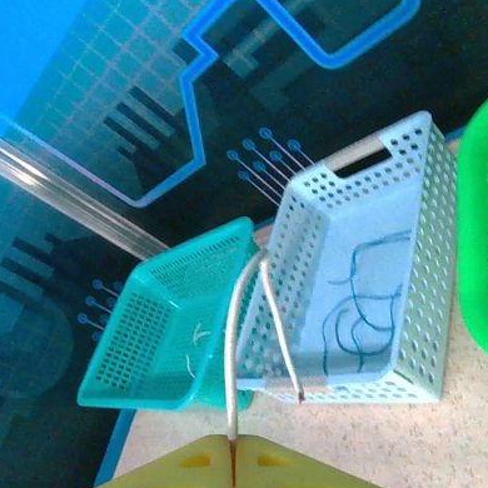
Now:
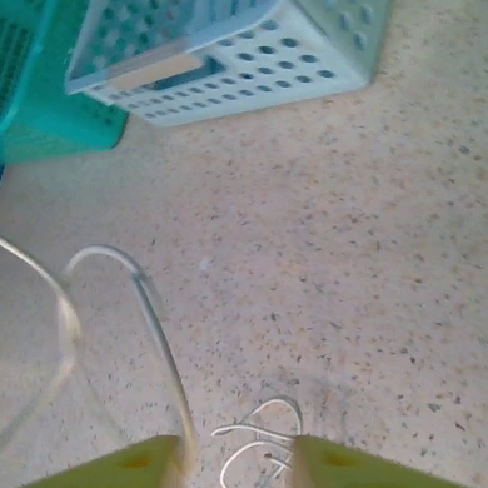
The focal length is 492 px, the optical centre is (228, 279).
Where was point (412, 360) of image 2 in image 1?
out of view
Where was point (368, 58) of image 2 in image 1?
[437, 385]
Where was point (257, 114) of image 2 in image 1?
[361, 405]
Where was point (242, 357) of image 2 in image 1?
out of view
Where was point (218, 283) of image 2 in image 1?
out of view
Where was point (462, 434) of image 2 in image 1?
out of view
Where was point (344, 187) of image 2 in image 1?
[432, 469]
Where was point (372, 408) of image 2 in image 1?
out of view
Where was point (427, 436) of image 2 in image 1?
out of view
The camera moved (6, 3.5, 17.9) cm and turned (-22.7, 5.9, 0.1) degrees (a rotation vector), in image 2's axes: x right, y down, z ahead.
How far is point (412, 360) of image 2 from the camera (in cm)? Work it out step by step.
Match in image 1: out of view, so can't triangulate
Depth by eye ≈ 21.0 cm
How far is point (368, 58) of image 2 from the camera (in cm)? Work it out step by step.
Match in image 1: (437, 385)
Lens distortion: small
Corrected for the turn = (437, 385) rotated by (22.7, -5.9, -0.1) degrees = (378, 187)
Parallax in y = 187 - 58 = 129 px
Pixels from centre = 187 - 279 = -92 px
Depth = (focal length · move down - pixels from centre · move ahead) / parallax = (492 · 3.5 - (-92) · 17.9) / 129 = (1722 - (-1646.8)) / 129 = 3368.8 / 129 = 26.1 cm
